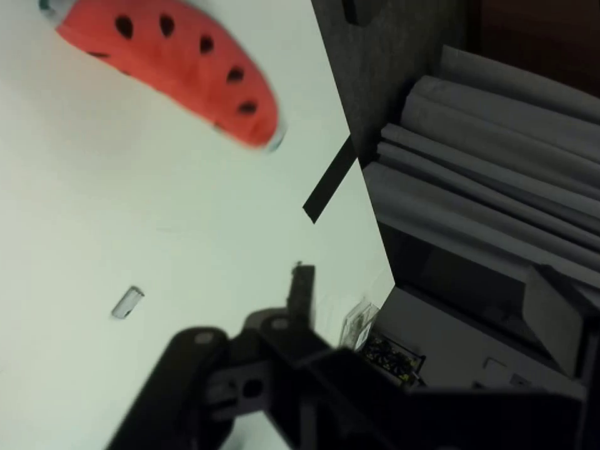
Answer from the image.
Query: does the surface at (x=42, y=383) exceed 60 cm in distance from the camera
Answer yes or no.
Result: No
Query: I want to know how far the surface at (x=190, y=177) is from the camera.
Result: 38.5 cm
Query: How far do you reckon the surface at (x=42, y=383) is from the surface at (x=190, y=177)?
Result: 18.8 cm
